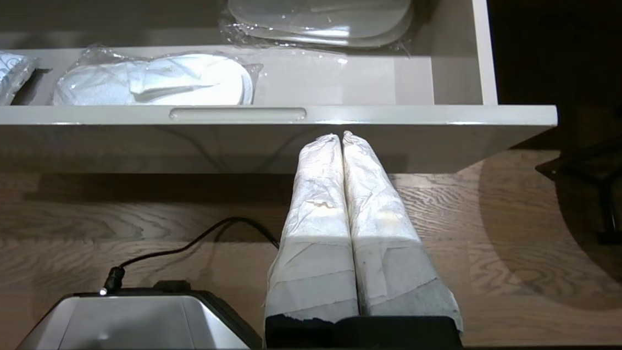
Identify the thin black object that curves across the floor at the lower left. It is a black cable.
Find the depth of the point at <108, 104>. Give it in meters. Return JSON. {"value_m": 0.484}
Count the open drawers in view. One drawer
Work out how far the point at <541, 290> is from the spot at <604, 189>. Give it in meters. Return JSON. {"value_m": 0.290}
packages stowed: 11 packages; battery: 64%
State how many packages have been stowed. 11 packages
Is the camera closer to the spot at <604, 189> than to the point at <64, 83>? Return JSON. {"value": false}
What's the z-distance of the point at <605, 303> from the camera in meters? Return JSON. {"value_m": 0.852}
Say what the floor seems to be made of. The floor seems to be made of wood or a wood-look laminate.
